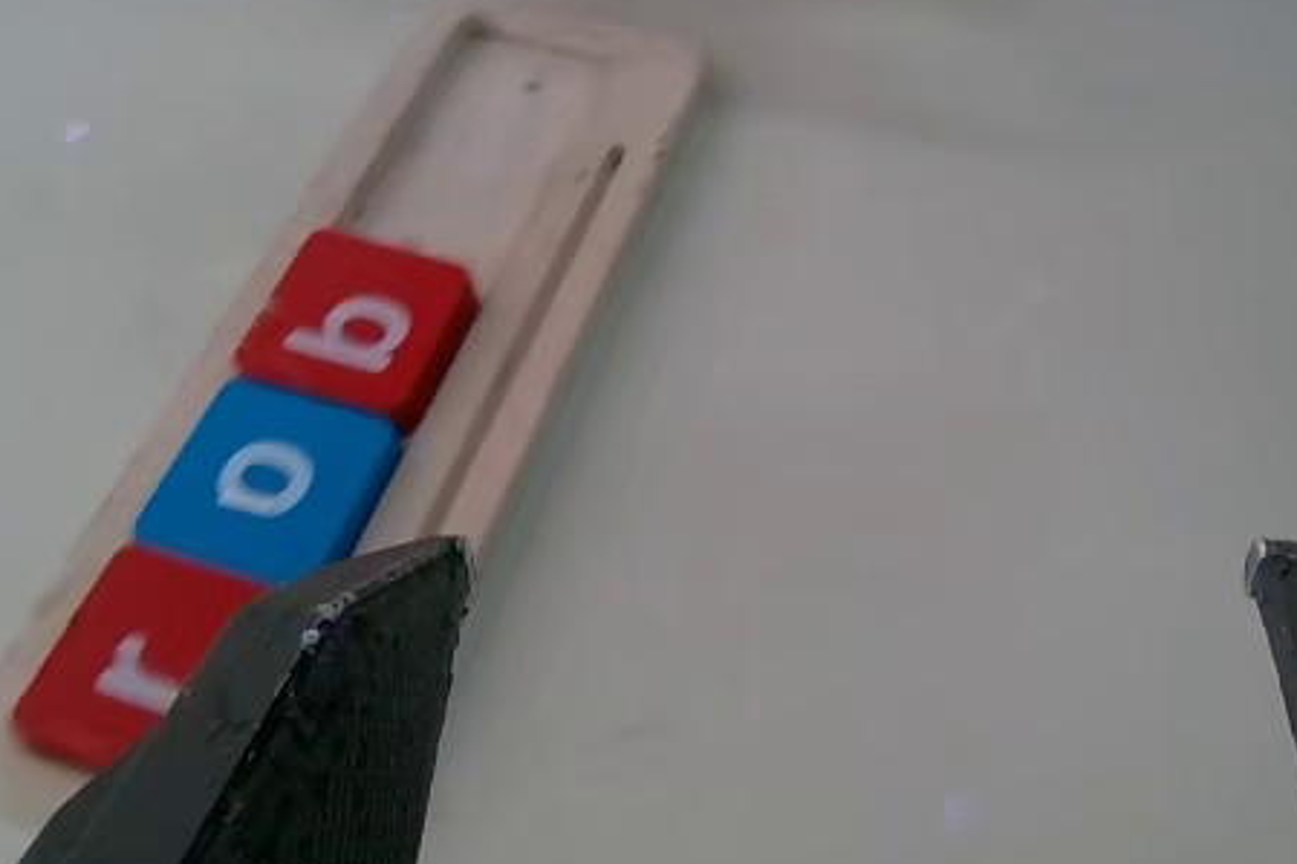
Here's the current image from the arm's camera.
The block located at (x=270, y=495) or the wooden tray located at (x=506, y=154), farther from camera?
the wooden tray
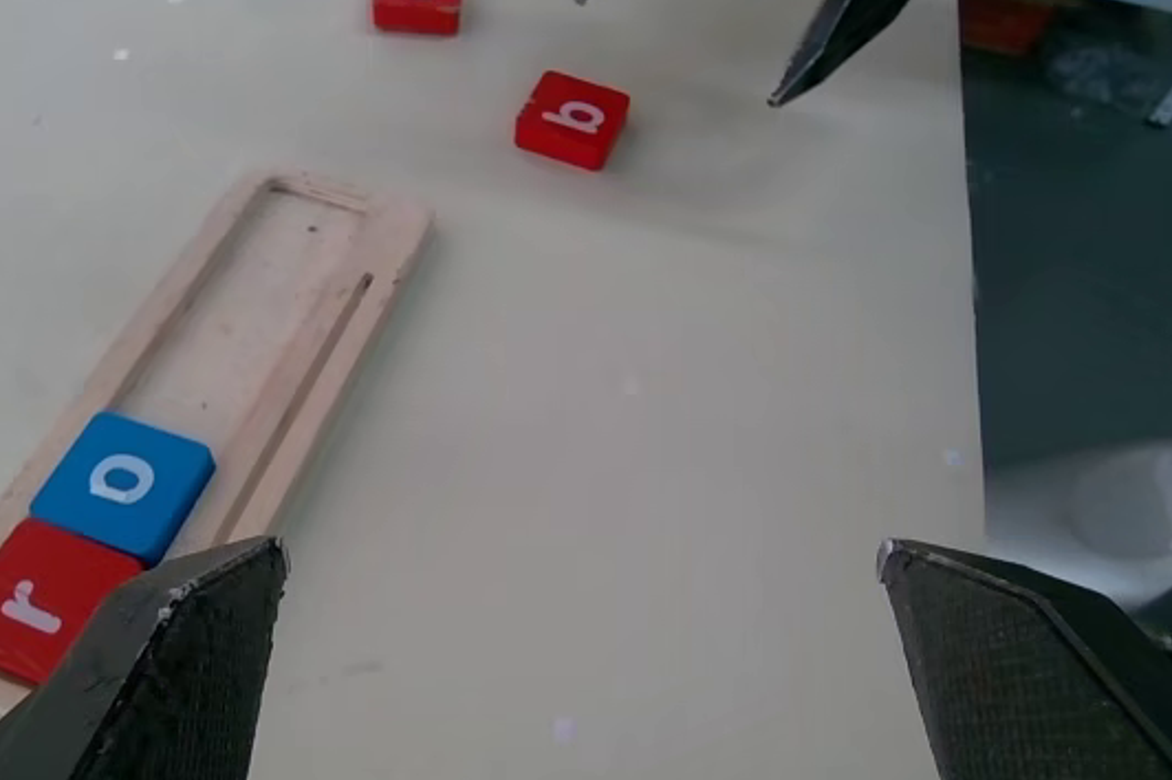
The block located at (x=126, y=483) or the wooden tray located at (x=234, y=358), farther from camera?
the wooden tray
